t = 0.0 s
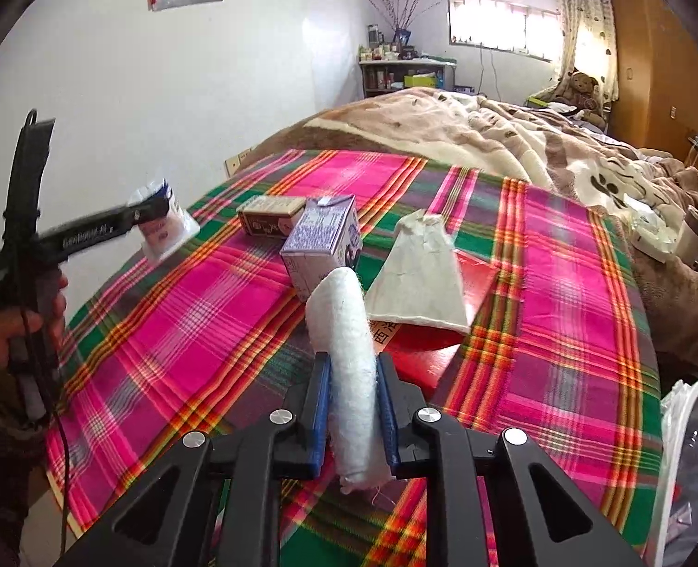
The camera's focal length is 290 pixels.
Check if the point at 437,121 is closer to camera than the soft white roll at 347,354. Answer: No
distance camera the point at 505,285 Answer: Estimated at 203 mm.
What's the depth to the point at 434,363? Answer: Estimated at 150 mm.
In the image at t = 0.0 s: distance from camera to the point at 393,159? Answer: Looks like 386 mm.
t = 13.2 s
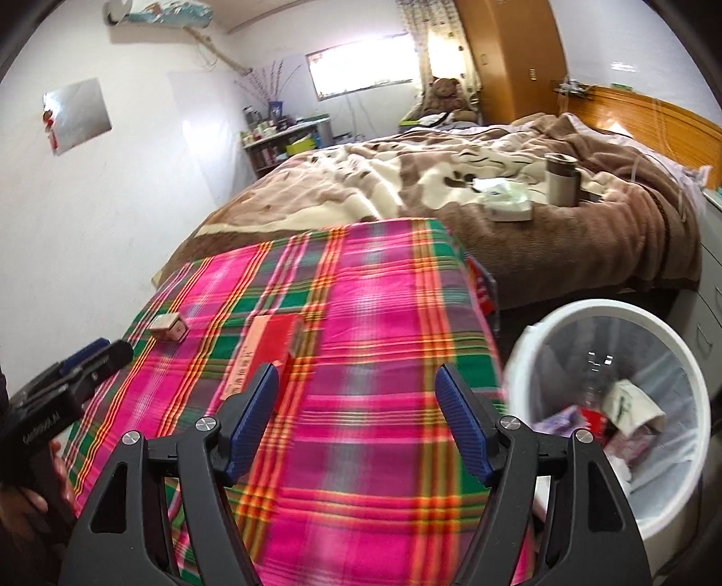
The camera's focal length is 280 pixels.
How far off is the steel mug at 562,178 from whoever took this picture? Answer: Close to 463 mm.
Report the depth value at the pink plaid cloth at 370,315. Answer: Roughly 284 mm from the viewpoint.
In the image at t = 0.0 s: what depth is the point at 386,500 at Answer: 112 mm, roughly.
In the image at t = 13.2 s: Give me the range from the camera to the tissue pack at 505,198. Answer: 476 mm, roughly.
